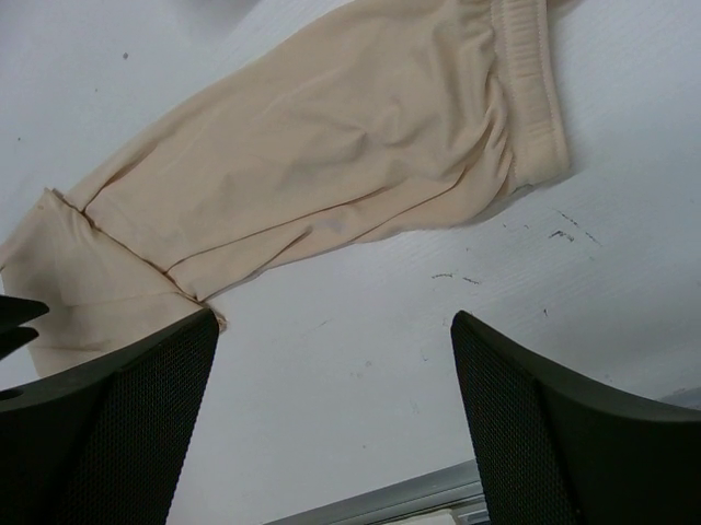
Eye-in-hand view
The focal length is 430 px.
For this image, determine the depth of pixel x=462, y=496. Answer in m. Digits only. 0.360
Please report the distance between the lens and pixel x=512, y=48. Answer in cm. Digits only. 25.1
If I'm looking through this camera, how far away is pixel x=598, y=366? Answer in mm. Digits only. 293
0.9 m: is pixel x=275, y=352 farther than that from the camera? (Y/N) N.
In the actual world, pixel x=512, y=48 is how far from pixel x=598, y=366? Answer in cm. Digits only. 21.6
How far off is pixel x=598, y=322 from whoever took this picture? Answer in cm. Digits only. 28.7
